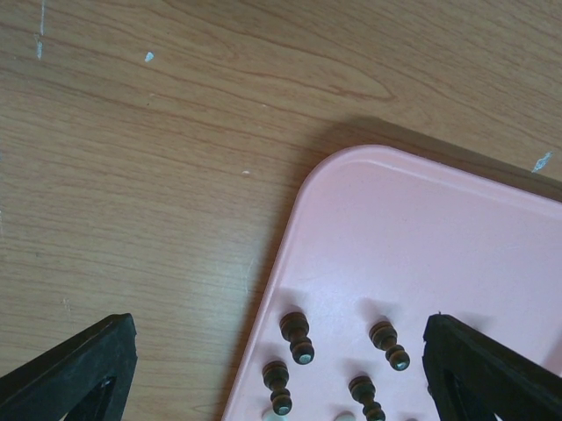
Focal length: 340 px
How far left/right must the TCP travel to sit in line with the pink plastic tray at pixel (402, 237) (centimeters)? 6.6 right
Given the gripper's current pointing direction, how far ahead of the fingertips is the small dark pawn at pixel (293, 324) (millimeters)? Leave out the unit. 70
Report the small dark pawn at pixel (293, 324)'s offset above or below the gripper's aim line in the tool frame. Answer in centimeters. 6.1 down
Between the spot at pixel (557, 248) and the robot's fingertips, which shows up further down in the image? the robot's fingertips
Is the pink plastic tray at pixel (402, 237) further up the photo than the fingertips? yes
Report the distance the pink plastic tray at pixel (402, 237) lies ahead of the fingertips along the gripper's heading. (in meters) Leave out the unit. 0.092
